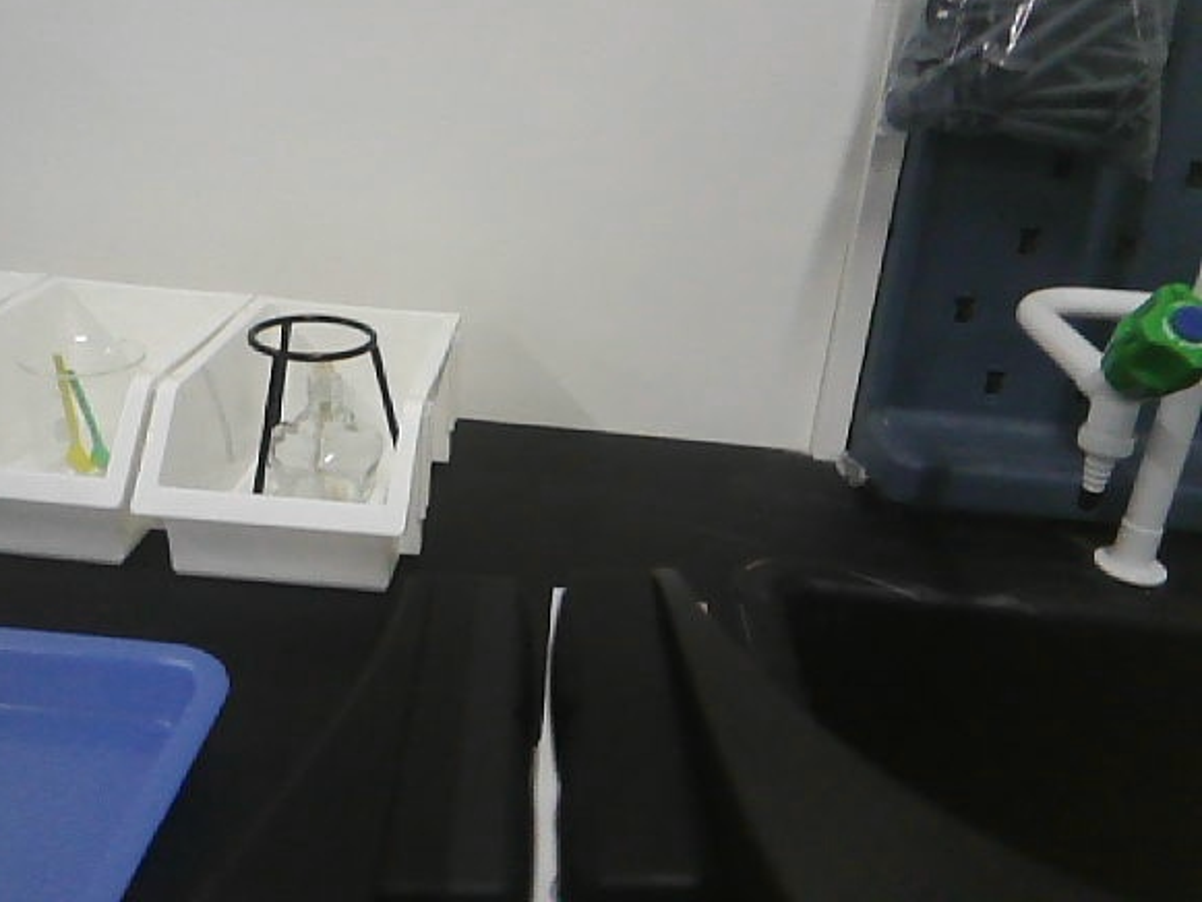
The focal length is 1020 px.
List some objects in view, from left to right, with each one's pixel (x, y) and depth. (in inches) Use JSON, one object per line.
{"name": "white plastic bin", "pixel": [205, 418], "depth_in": 25.3}
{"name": "black ring stand", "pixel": [282, 354], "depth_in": 24.2}
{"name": "white lab faucet", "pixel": [1105, 437], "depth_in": 19.6}

